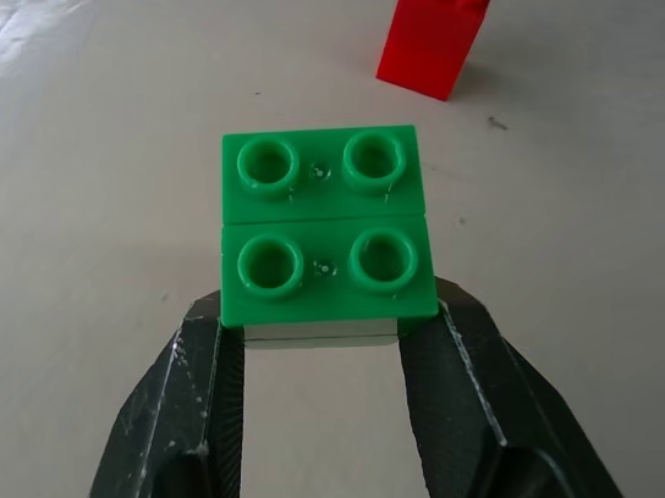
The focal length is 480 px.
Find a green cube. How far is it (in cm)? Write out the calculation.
Pixel: (325, 243)
Opposite edges: (223, 230), (426, 230)
Span in pixels = 426 - 223 = 203 px
Physical span ~ 3.4 cm
Distance = focal length * physical span / span in pixels = 480 * 3.4 / 203 = 8.0 cm
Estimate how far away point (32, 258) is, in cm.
15.9
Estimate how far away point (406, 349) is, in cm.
9.3
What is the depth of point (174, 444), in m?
0.061
